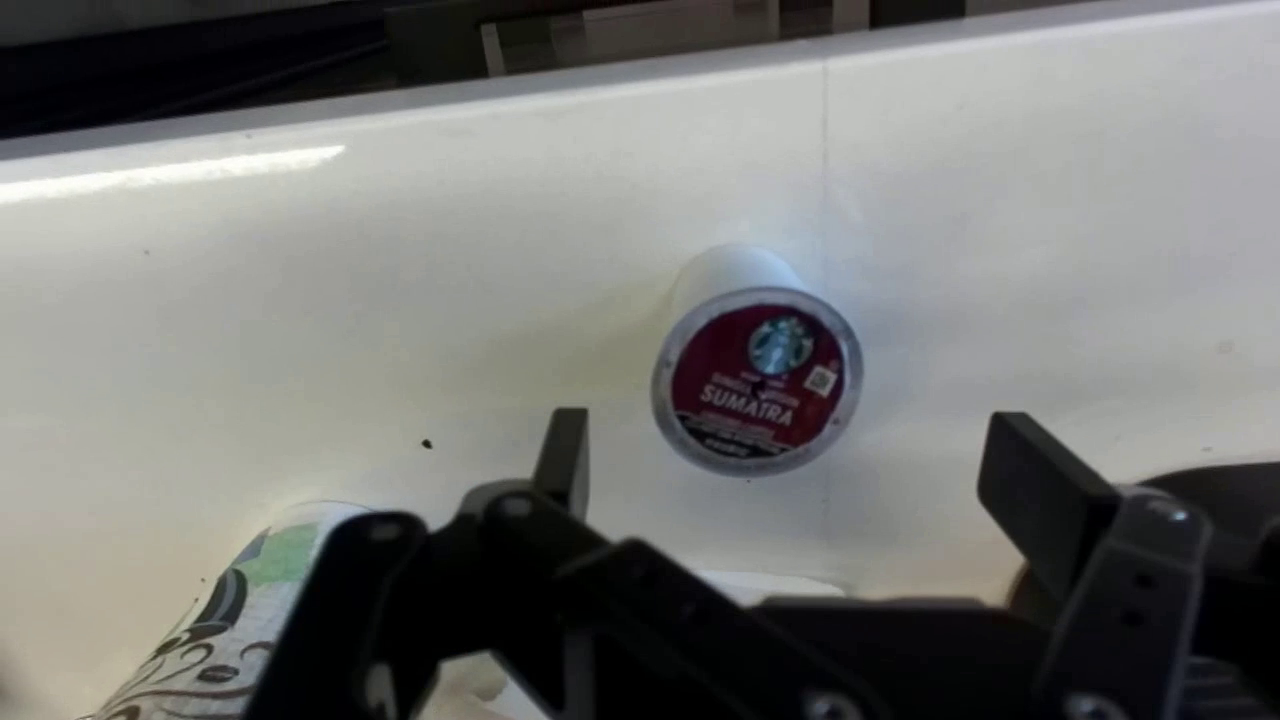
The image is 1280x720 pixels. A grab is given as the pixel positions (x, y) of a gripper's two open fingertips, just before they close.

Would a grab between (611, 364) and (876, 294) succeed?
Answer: Yes

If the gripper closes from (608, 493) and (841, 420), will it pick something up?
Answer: No

